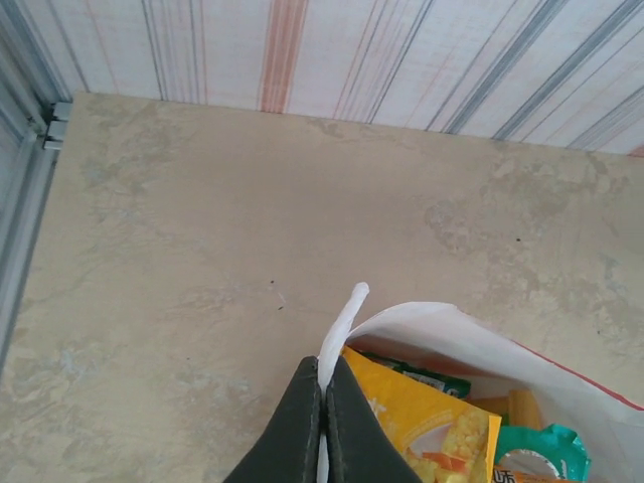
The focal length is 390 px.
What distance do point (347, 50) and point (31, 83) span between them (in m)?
0.367

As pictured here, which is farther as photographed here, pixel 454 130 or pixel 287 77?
pixel 454 130

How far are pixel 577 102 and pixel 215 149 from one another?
0.495 meters

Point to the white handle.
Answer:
(347,312)

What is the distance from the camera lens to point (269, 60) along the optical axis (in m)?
0.457

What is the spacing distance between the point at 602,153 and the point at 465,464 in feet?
2.133

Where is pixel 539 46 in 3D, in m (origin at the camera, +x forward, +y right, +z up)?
(0.450, 0.257, 0.223)

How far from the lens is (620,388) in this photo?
485 millimetres

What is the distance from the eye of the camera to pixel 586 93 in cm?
52.1

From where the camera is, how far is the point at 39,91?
461 millimetres

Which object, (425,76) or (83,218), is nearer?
(83,218)

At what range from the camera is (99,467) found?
13.54 inches

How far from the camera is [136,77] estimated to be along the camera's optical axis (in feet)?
1.546

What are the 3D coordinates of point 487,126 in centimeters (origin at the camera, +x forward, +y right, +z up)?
(57.7, 25.1, 16.7)

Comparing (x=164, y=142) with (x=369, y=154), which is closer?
(x=164, y=142)

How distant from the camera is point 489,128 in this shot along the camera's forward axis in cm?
58.2

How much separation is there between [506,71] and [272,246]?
0.361 metres

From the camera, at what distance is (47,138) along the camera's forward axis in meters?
0.461
